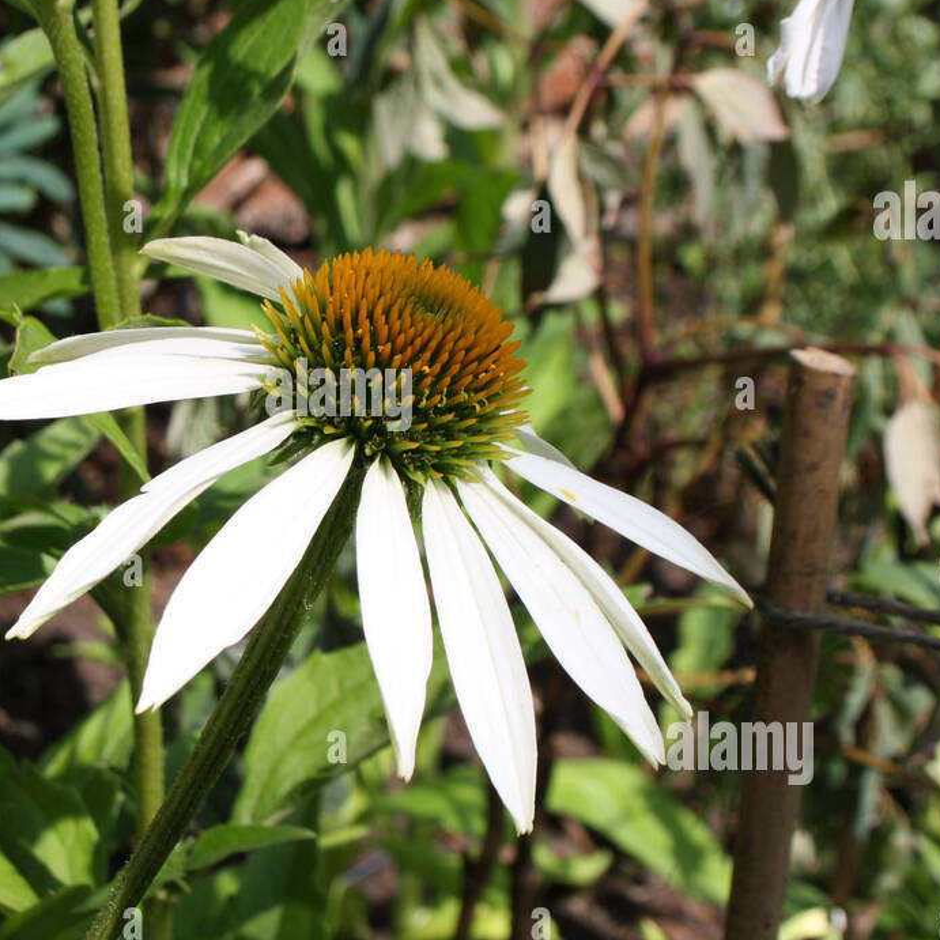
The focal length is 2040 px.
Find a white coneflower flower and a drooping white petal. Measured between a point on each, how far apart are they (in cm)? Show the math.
White coneflower flower: at (396, 484), depth ≈ 28.1 cm
Drooping white petal: at (480, 655), depth ≈ 26.5 cm
Difference across the image ≈ 2.4 cm
Depth difference = 28.1 − 26.5 = 1.6 cm
Total distance = √(difference across the image² + depth difference²) = √(2.4² + 1.6²) = 2.9 cm
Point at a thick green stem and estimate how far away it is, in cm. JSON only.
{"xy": [222, 731], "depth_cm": 27.2}
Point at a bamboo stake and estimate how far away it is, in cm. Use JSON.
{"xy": [788, 650], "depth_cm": 36.9}
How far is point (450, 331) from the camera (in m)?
0.31
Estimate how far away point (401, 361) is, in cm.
29.5
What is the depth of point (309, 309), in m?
0.30
